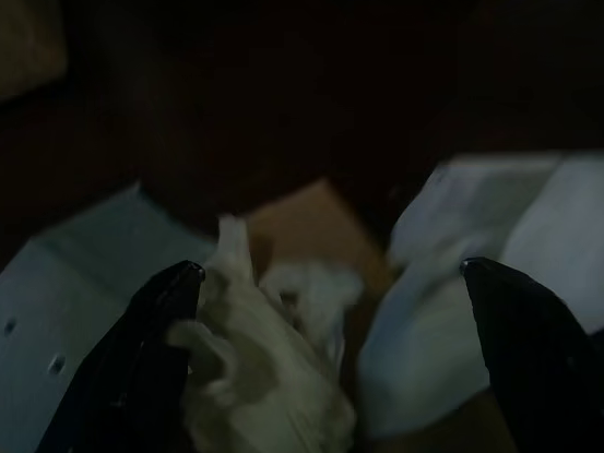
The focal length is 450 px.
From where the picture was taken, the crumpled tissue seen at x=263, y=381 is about 9 cm away.
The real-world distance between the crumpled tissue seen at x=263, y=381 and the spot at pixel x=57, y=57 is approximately 19 cm.
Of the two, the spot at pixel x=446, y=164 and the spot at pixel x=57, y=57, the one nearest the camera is the spot at pixel x=446, y=164.
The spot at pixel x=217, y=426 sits 9 cm from the camera.
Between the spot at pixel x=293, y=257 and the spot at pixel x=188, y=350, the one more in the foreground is the spot at pixel x=188, y=350.
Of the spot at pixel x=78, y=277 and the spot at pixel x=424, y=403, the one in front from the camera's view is the spot at pixel x=424, y=403.
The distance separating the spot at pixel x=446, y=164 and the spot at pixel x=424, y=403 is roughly 9 cm.
